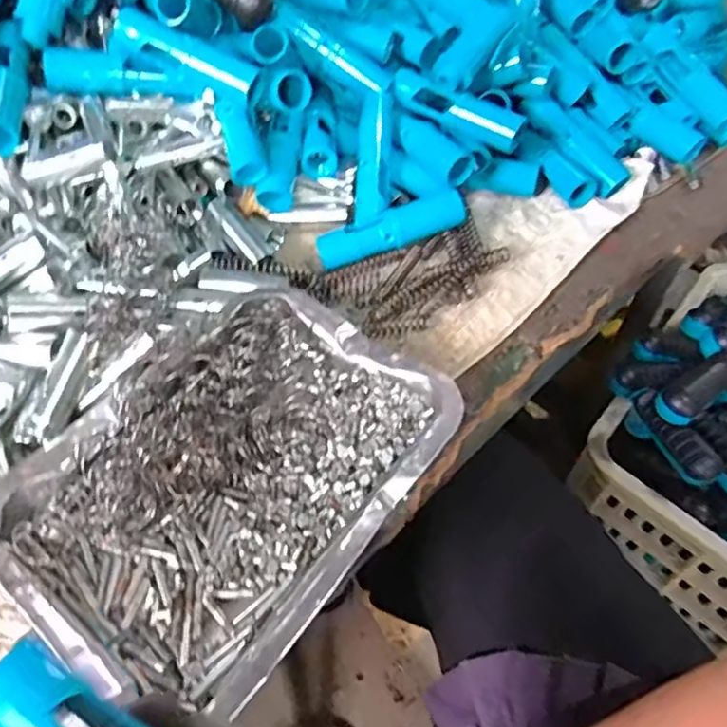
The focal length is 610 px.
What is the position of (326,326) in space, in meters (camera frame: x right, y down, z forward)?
(-0.027, -0.027, 0.425)

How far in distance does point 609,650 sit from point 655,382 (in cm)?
35.7

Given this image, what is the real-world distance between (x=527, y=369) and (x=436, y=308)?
0.264ft

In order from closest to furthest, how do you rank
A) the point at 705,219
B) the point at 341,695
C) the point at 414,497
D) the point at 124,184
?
the point at 414,497, the point at 124,184, the point at 705,219, the point at 341,695

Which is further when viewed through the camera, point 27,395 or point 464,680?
point 464,680

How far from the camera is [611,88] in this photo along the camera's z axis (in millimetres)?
578

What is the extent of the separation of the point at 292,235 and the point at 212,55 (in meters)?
0.16

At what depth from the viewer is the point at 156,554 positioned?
1.098 ft

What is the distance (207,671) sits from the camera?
11.70 inches

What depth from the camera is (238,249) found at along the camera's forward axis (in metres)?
0.49

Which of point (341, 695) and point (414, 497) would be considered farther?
point (341, 695)

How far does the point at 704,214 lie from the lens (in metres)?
0.56

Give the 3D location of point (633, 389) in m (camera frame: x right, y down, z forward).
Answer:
(0.294, 0.027, 0.692)

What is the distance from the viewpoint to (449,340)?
1.494 feet

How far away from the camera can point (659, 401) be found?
601 millimetres

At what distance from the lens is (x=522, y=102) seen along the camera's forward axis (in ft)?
1.85

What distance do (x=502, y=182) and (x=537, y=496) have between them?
10.96 inches

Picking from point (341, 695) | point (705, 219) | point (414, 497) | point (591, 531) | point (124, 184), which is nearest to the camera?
point (414, 497)

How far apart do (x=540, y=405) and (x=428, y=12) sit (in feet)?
1.93

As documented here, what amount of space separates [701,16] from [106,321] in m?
0.66

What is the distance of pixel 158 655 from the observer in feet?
0.98

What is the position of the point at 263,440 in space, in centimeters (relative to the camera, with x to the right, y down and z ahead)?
(-6.4, 4.8, 38.2)

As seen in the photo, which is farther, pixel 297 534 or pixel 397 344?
pixel 397 344
